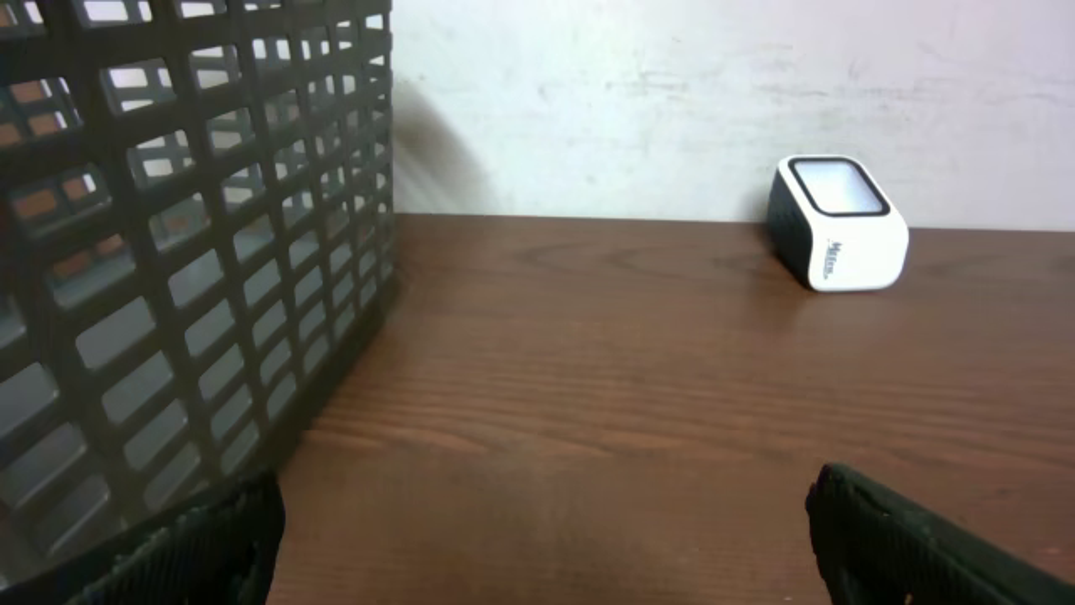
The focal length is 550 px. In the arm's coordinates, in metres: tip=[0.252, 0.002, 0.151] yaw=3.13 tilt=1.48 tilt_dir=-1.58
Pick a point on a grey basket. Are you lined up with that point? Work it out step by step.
Grey basket: pixel (199, 234)
Spot straight below the gripper: below the image
Offset right in the image ≈ -0.127 m
Offset up in the image ≈ 0.122 m
Image right, in the arm's axes = (cos(yaw), sin(yaw)) = (cos(3.13), sin(3.13)) = (-1.000, 0.012)
Image up, in the arm's axes = (-sin(yaw), cos(yaw)) = (-0.012, -1.000)
Move = offset right × image right + offset up × image up = -0.127 × (-1.000, 0.012) + 0.122 × (-0.012, -1.000) = (0.126, -0.124) m
Goal = tip + move = (0.252, 0.002) + (0.126, -0.124) = (0.378, -0.122) m
Distance to move = √(0.126² + (-0.124)²) = 0.177 m
Lined up (within 0.02 m)? 0.177 ≥ 0.02, so no
